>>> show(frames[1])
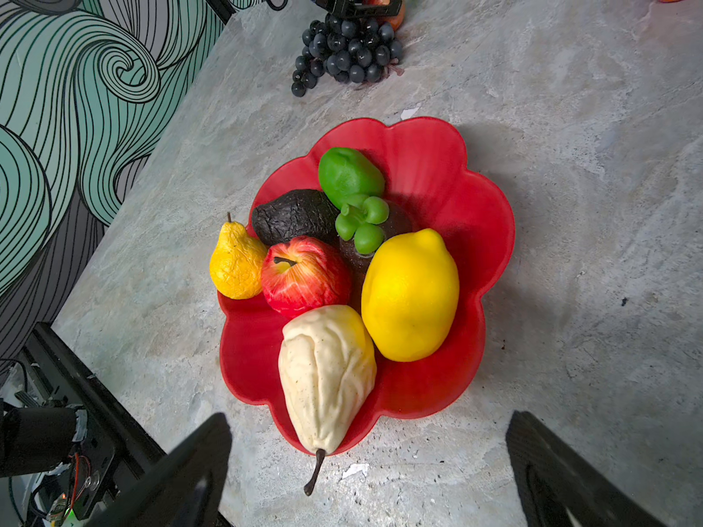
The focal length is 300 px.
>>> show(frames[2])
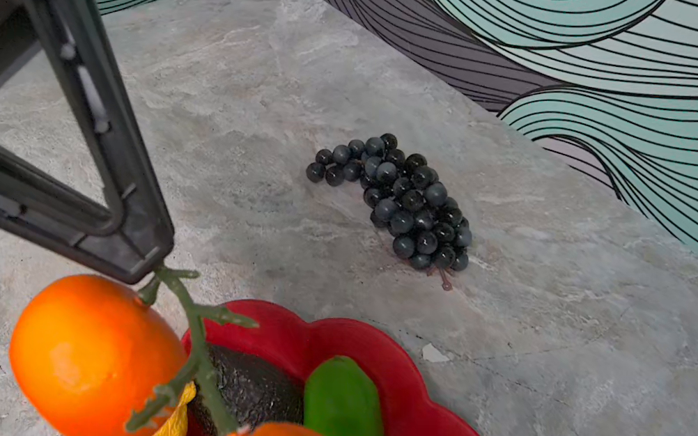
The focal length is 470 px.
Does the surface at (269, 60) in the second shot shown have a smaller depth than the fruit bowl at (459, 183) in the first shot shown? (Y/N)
N.
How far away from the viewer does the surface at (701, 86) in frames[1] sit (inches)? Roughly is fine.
8
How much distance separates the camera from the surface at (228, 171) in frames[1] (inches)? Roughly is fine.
18
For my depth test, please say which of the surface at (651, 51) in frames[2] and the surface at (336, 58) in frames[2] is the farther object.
surface at (336, 58) in frames[2]
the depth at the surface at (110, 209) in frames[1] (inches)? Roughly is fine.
25
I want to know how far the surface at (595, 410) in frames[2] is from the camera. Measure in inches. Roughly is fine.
16
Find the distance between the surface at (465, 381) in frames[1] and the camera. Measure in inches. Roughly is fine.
6
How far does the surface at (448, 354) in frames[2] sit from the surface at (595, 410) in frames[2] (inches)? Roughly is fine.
4
